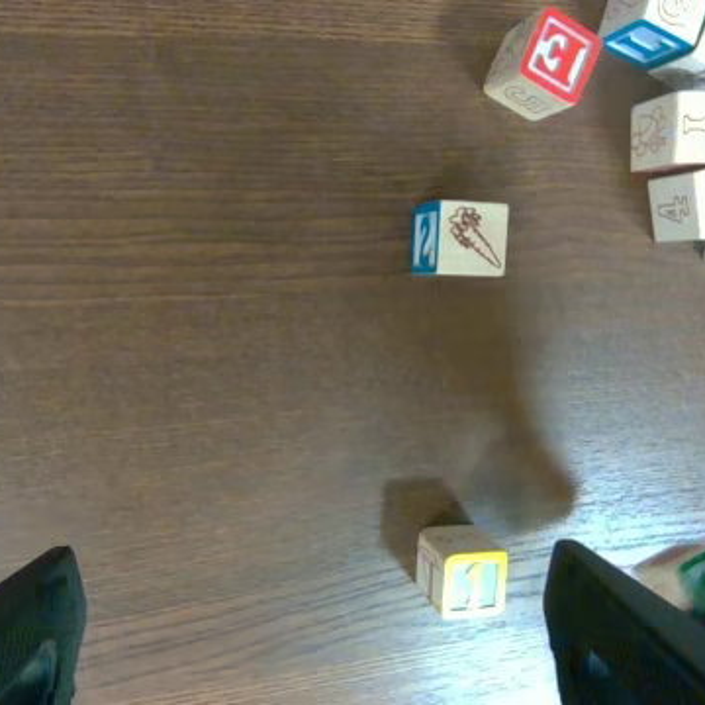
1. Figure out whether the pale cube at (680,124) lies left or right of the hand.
Right.
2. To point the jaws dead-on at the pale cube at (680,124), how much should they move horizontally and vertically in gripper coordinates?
Right by 15.7 cm / up by 4.1 cm.
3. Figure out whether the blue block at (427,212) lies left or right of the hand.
Right.
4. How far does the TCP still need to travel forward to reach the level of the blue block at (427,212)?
19.3 cm.
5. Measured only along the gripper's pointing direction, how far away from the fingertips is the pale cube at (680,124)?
22.1 cm.
